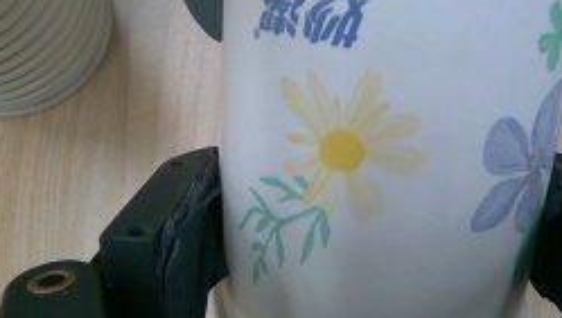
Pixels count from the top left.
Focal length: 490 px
The difference in camera distance, the surface at (161, 159) minus the surface at (556, 260), is 10 cm.
The difference in camera distance, the surface at (147, 134) minus the surface at (339, 102), is 12 cm.
The difference in camera distance, the surface at (150, 136) minus the cup at pixel (387, 131), is 12 cm.
The distance from the camera to the surface at (477, 287) comes out to 7 cm.
The direct distance between the cup at pixel (387, 131) and the surface at (147, 134) works out to 14 cm.
Measured in 3D, the distance from the surface at (161, 159) to the surface at (150, 136) is 1 cm.
